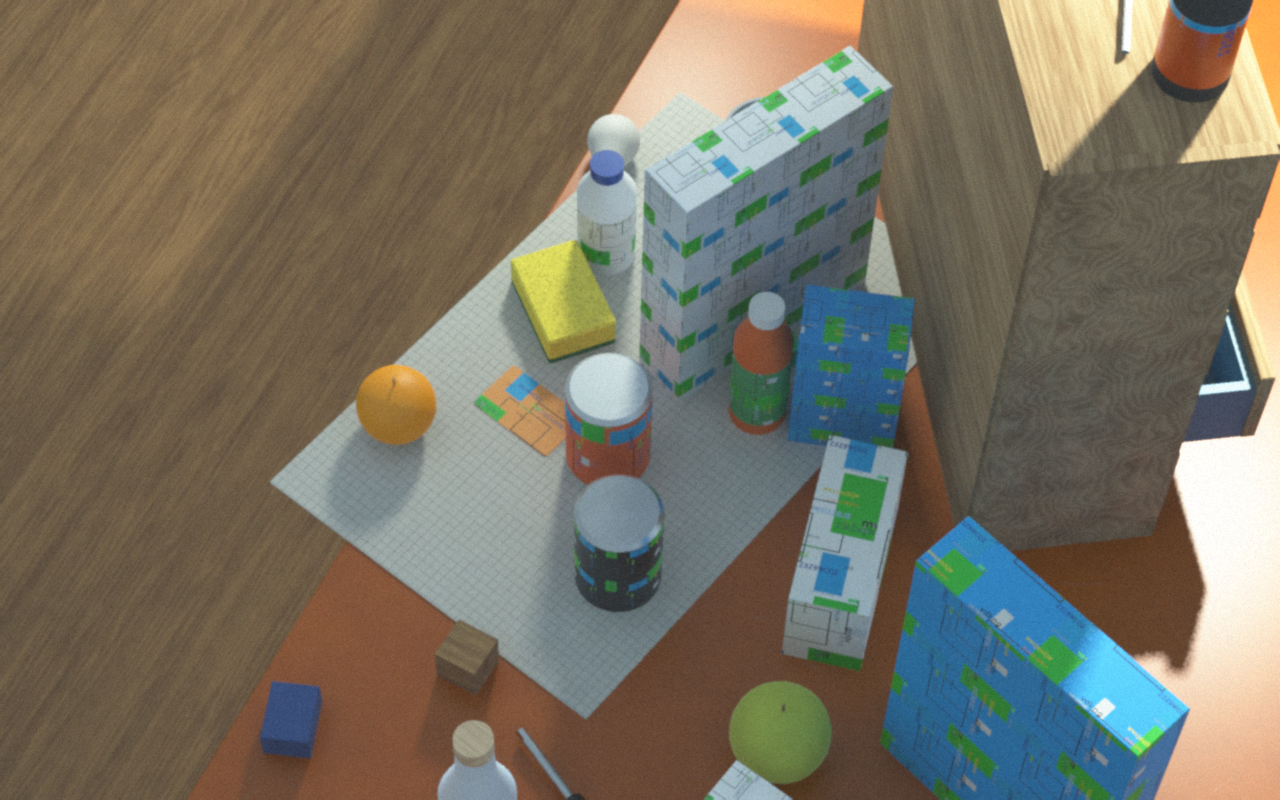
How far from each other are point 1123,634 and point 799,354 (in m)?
0.362

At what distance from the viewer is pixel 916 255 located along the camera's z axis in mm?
2465

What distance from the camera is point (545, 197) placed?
11.738ft

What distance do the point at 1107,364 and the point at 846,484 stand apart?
26.3 cm

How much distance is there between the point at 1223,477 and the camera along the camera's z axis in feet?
8.057

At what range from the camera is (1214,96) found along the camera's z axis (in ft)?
6.566

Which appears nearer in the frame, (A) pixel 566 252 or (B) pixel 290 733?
(B) pixel 290 733

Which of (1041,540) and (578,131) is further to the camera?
(578,131)

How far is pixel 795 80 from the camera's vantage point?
2.329 m

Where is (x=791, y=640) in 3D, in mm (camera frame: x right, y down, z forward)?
(126, 199, 2330)

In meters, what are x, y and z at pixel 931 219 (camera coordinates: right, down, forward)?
(0.247, -0.153, 2.382)

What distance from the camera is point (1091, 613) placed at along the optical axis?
238.0 cm

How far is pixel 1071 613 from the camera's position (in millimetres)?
2033

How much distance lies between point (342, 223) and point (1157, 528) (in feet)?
4.697

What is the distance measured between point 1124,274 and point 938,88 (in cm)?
29.4

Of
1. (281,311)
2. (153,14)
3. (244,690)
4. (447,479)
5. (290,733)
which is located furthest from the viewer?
(153,14)

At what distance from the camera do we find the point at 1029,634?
79.66 inches

